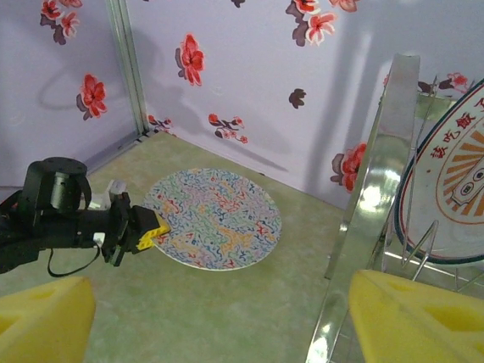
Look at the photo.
the dish rack located at (368, 244) depth along approach from fingertips: 9.9 cm
lateral correction for the dish rack located at (368, 244): Right
